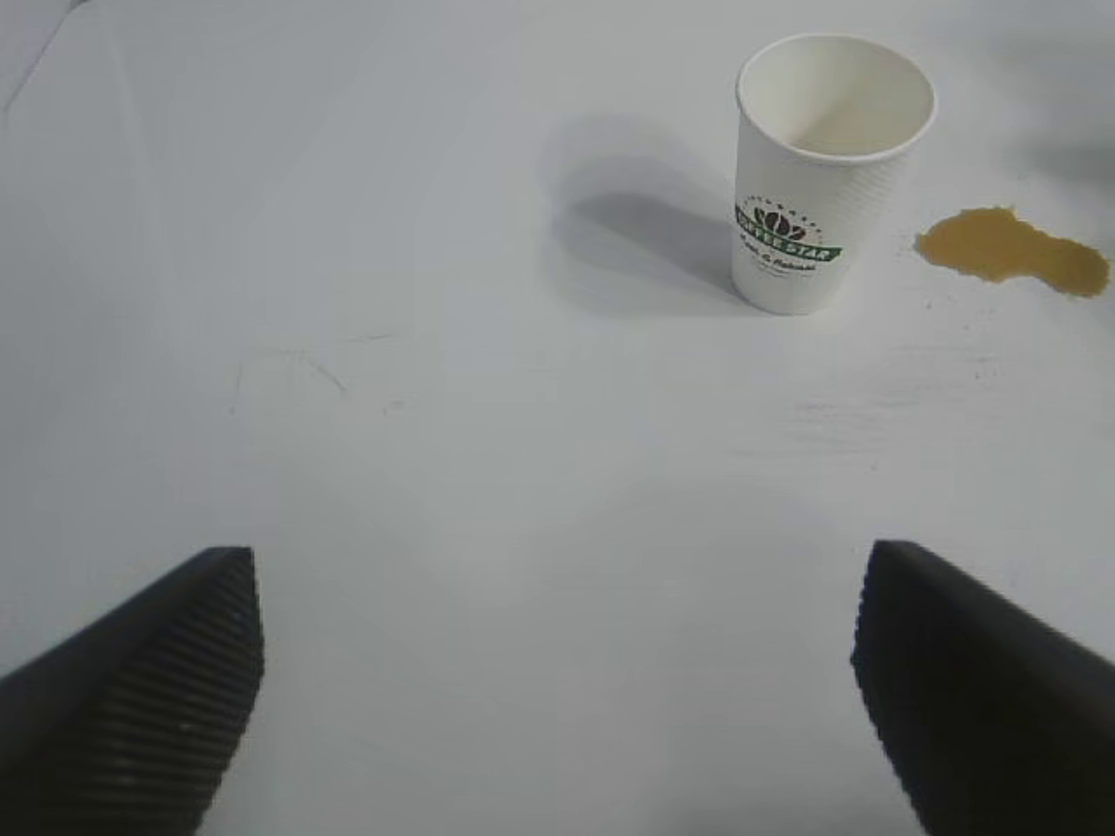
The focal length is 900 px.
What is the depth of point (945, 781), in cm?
10.0
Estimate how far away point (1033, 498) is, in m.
0.417
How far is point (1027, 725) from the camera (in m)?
0.084
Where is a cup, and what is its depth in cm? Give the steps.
Position in the image: (833, 105)
Opposite edges: (733, 281), (867, 41)
Apparent span = √((867 − 733)² + (281 − 41)²) = 275 px
True span ≈ 13.1 cm
Distance = focal length × true span ÷ apparent span = 900 × 13.1 ÷ 275 = 42.9 cm
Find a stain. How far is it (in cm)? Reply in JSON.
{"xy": [988, 244], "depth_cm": 50.6}
